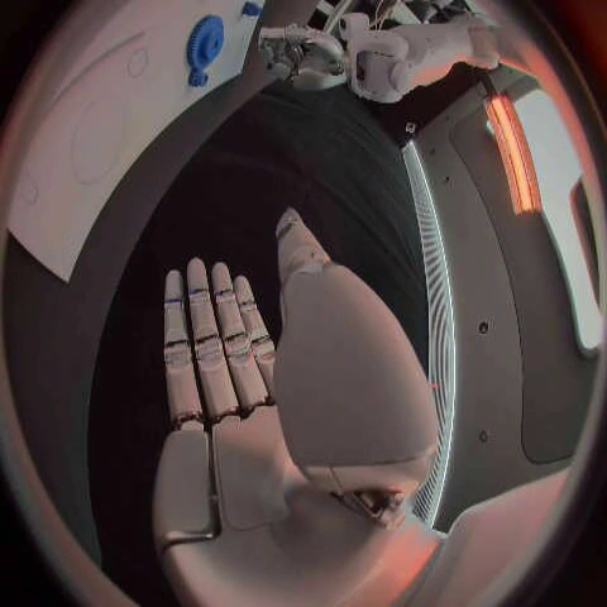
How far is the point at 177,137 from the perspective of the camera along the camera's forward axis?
168 mm

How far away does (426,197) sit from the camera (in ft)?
4.825
